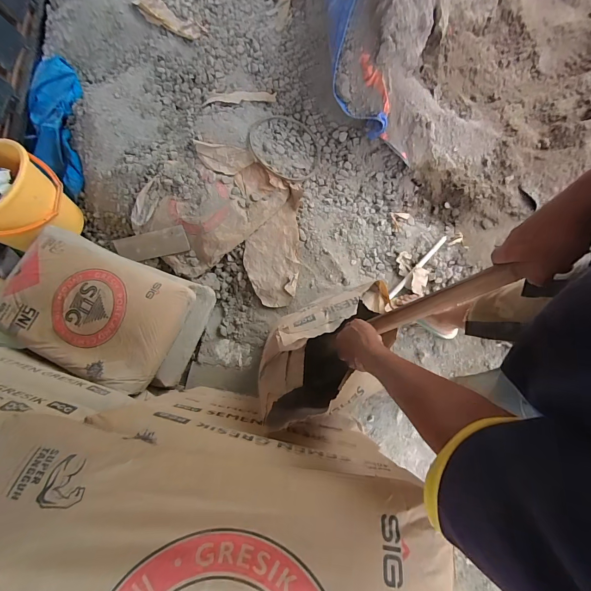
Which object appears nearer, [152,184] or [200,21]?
[152,184]

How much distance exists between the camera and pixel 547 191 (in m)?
1.39

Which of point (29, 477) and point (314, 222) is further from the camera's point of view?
point (314, 222)

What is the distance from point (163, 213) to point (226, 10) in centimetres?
115.6

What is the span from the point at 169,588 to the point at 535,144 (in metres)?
1.87

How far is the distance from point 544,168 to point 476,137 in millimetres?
327

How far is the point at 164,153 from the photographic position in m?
1.34

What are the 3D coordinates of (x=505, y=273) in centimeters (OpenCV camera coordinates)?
(26.2, -2.7, 40.3)

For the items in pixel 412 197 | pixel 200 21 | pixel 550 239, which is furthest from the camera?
pixel 200 21

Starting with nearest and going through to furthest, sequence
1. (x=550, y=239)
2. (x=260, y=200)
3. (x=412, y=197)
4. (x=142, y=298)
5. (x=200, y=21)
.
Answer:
(x=550, y=239), (x=142, y=298), (x=260, y=200), (x=412, y=197), (x=200, y=21)

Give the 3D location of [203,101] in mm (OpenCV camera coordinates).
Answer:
(-414, -873, 1458)

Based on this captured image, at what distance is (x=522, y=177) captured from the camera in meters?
1.40

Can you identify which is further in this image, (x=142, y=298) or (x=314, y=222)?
(x=314, y=222)

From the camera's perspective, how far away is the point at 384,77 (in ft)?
3.96

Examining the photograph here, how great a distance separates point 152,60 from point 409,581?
2.07 meters

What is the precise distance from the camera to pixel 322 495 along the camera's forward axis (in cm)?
36.6

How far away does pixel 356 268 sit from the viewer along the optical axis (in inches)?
50.50

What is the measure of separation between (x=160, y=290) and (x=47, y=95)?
123.3 cm

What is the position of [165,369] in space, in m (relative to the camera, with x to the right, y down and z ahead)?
(-0.437, 0.249, 1.085)

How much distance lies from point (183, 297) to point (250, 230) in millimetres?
368

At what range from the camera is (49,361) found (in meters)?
1.01

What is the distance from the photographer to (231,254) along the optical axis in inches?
49.10

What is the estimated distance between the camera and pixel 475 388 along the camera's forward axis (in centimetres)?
66.3
